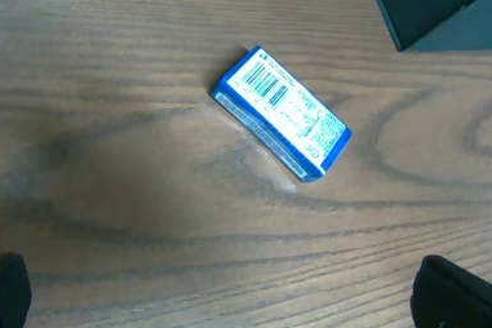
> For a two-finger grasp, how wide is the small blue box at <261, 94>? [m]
0.038 metres
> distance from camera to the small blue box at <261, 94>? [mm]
230 millimetres
